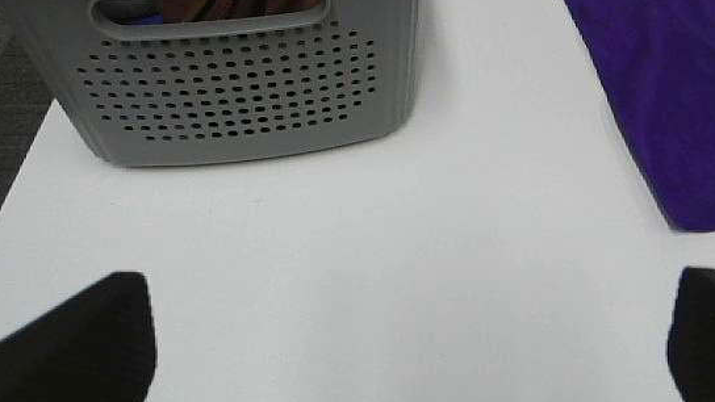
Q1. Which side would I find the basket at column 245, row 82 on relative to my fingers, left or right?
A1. left

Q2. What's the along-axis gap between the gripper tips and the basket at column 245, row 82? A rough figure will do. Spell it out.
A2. two hundred seventy-two millimetres

